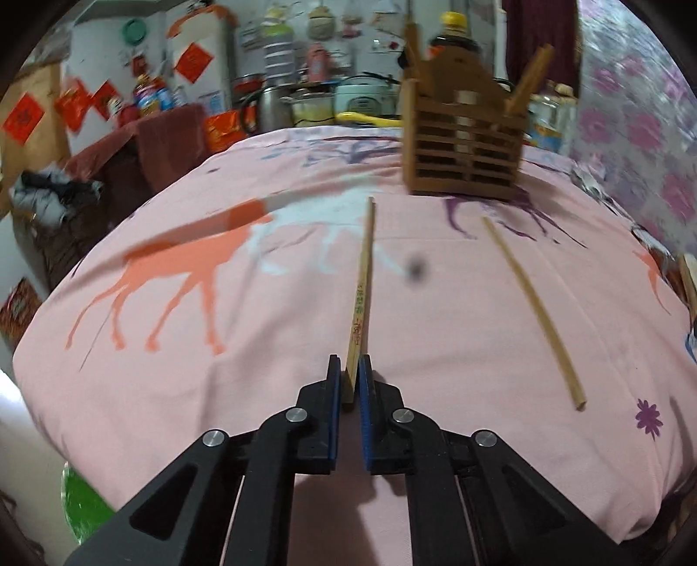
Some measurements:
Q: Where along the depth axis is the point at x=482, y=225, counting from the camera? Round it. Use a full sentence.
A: Relative to the camera, the point at x=482, y=225 sits at a depth of 23 cm.
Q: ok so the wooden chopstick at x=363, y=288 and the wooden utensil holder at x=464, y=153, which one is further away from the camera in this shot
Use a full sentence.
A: In this photo, of the wooden chopstick at x=363, y=288 and the wooden utensil holder at x=464, y=153, the more distant one is the wooden utensil holder.
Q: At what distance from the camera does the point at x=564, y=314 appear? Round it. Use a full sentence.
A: The image puts the point at x=564, y=314 at a depth of 15 cm.
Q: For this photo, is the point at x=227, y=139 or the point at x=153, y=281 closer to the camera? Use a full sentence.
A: When the point at x=227, y=139 and the point at x=153, y=281 are compared by distance to the camera, the closer is the point at x=153, y=281.
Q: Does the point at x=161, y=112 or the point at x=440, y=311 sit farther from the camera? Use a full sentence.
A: In terms of distance to the camera, between the point at x=161, y=112 and the point at x=440, y=311 the larger belongs to the point at x=161, y=112.
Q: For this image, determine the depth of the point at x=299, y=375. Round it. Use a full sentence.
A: The distance from the camera to the point at x=299, y=375 is 13 cm.
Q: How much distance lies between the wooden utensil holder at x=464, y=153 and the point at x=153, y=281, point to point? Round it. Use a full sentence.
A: The distance separating the wooden utensil holder at x=464, y=153 and the point at x=153, y=281 is roughly 34 cm.
